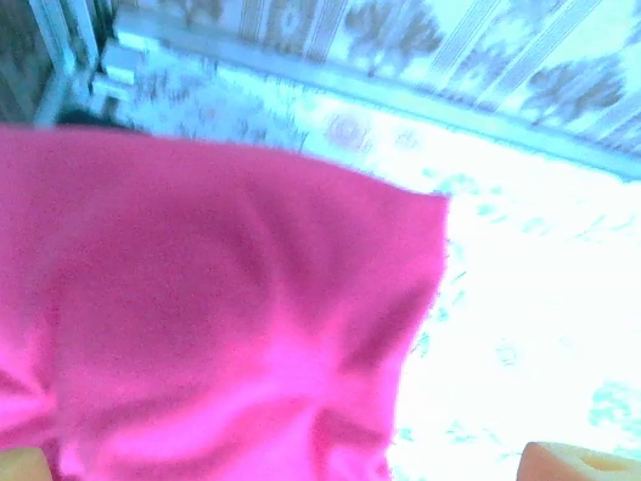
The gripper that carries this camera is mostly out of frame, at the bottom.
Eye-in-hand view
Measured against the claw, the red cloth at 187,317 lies left.
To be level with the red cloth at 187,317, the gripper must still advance 6 centimeters.
